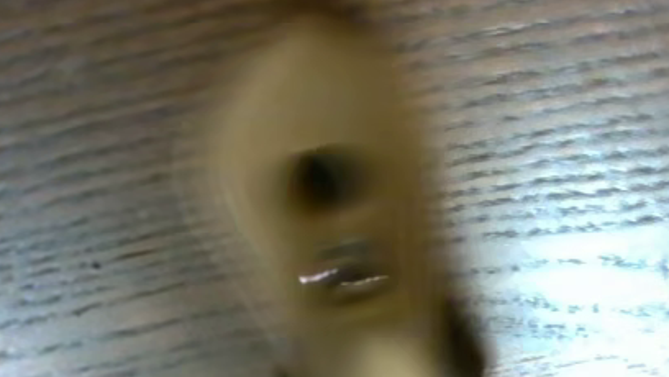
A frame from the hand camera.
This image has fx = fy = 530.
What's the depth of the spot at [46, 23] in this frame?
0.07 m
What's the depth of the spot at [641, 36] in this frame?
0.07 m
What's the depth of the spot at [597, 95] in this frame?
0.07 m
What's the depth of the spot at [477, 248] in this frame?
0.08 m
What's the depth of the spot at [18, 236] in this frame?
0.08 m
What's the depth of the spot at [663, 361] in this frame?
0.09 m
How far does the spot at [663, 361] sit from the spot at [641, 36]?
0.06 m
